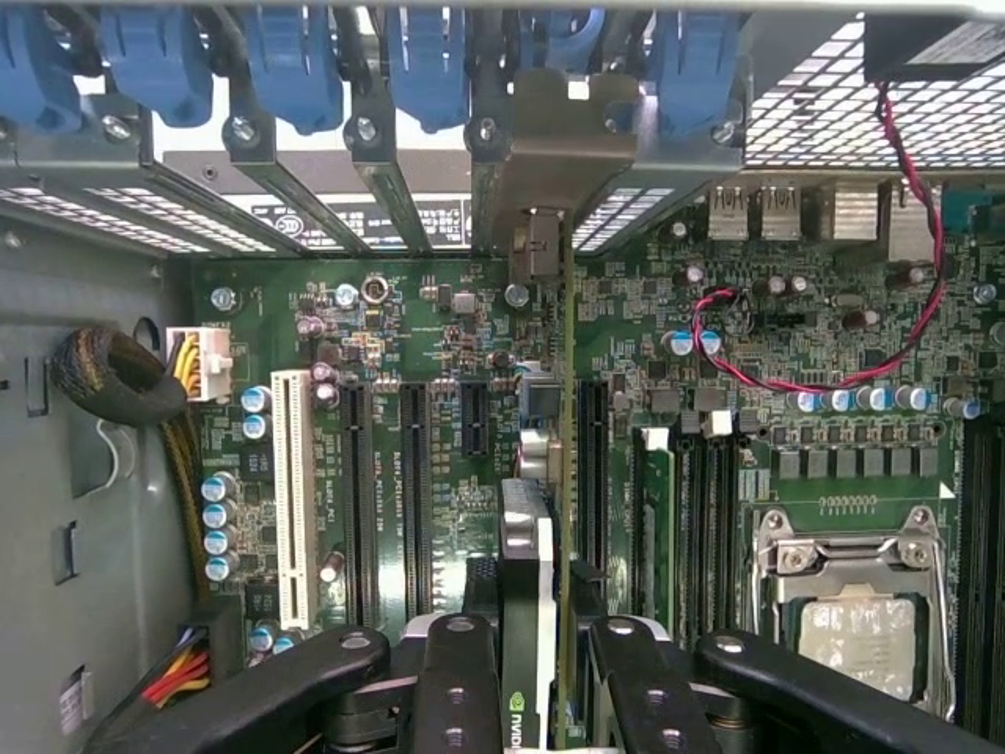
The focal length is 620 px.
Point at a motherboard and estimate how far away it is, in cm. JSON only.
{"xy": [790, 517], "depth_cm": 22.2}
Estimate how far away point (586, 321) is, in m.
0.216
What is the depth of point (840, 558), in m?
0.222
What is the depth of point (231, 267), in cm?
20.9
